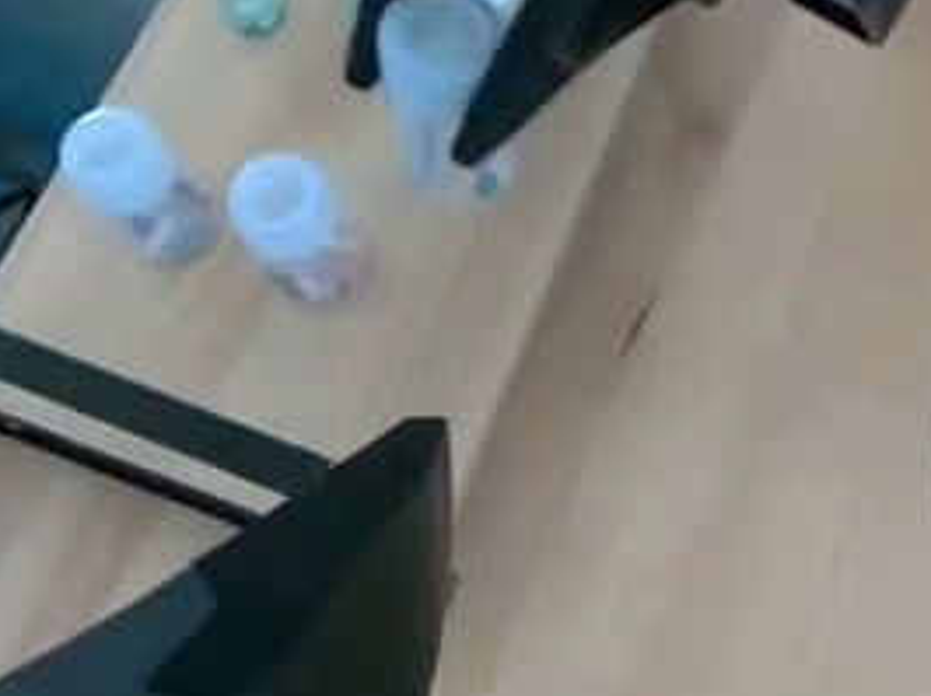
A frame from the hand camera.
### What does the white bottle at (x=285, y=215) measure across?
About 0.030 m.

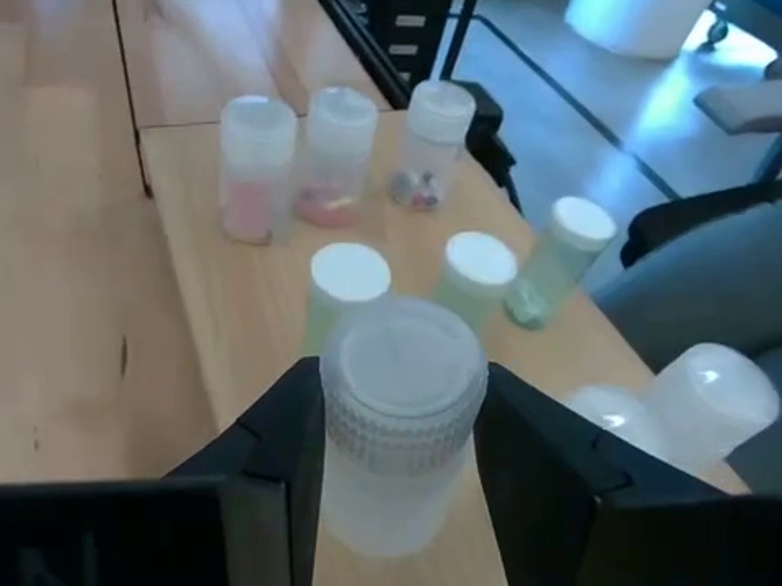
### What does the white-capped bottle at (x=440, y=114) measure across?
About 0.031 m.

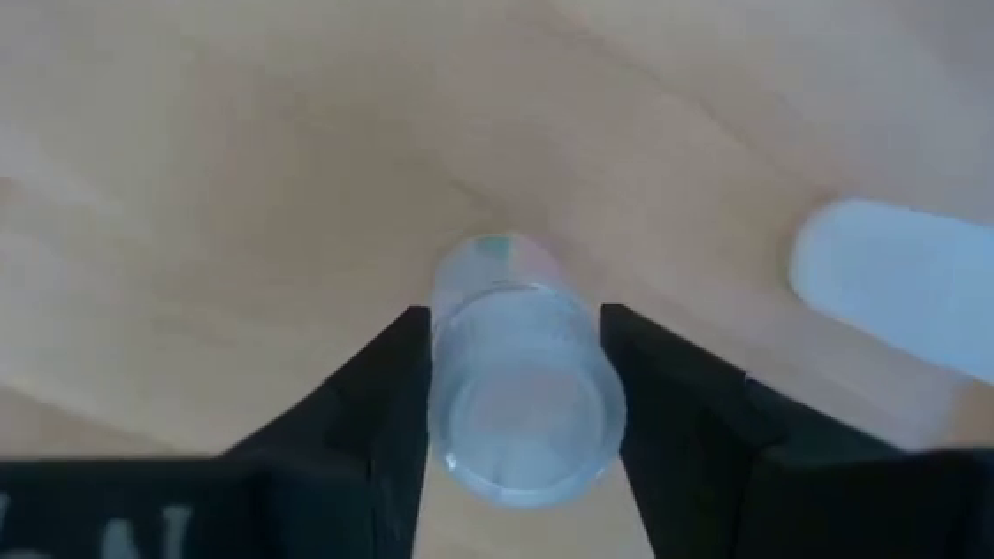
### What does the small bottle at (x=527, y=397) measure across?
About 0.028 m.

